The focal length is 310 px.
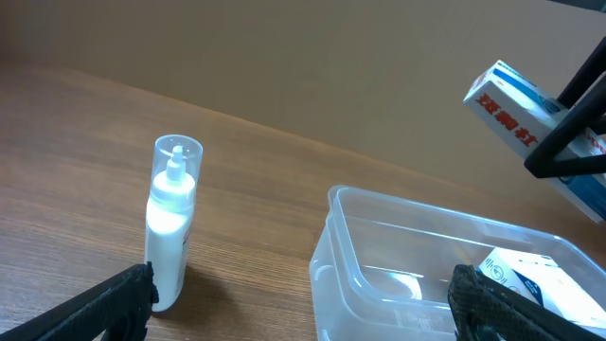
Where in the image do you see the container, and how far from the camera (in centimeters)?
(380, 256), 35.4 centimeters

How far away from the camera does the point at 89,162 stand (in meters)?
0.357

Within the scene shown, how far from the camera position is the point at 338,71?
1.806 ft

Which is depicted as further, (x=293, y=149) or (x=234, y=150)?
(x=293, y=149)

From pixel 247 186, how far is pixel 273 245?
0.356ft

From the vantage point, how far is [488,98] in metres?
0.202

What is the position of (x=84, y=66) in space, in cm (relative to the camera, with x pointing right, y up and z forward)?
(-38.6, 18.5, 53.6)

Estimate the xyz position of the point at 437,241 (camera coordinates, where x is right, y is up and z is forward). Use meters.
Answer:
(0.153, -0.079, 0.349)

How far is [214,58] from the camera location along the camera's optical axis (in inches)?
21.06

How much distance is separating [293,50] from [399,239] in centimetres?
36.3

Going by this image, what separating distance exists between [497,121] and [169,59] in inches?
20.36

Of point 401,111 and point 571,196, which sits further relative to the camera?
point 401,111

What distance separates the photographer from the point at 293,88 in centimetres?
56.6

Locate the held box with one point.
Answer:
(512, 104)

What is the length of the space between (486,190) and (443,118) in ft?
0.738

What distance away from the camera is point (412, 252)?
0.355 meters

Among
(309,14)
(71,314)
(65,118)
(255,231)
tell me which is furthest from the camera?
(309,14)

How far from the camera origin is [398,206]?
32.0 centimetres

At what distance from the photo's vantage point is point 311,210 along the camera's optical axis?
421mm
